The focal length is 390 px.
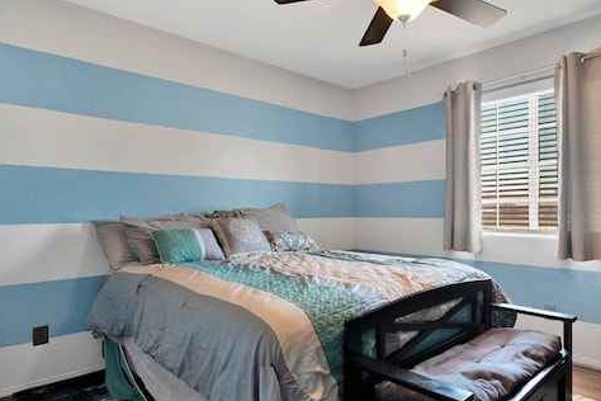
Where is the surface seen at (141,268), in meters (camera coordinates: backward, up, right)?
(-2.50, -0.42, -0.96)

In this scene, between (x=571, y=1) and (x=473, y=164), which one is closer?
(x=571, y=1)

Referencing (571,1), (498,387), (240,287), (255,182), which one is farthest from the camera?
(255,182)

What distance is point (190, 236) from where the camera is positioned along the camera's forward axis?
2670 mm

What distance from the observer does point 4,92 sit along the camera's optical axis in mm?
2613

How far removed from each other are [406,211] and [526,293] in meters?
1.37

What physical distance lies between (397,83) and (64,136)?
3.01 m

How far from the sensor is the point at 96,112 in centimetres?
292

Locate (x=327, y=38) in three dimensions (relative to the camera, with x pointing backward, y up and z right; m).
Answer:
(-3.22, 1.31, 0.23)

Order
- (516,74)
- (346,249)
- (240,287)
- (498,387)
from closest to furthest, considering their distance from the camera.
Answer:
(498,387) < (240,287) < (516,74) < (346,249)

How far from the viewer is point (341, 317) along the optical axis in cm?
147

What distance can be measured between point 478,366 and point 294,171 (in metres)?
2.79

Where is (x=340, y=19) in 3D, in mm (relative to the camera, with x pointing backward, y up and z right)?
(-2880, 1319, 301)

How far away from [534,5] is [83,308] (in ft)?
12.1

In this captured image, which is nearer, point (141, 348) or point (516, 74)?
point (141, 348)

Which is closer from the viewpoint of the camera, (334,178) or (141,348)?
(141,348)

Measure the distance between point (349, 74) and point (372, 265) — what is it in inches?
95.2

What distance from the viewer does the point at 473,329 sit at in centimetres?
197

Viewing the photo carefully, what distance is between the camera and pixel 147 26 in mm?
3154

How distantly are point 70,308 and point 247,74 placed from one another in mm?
2342

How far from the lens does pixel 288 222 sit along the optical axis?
3.43 meters

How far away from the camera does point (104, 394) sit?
2.56 meters

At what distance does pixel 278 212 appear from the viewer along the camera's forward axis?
350 cm
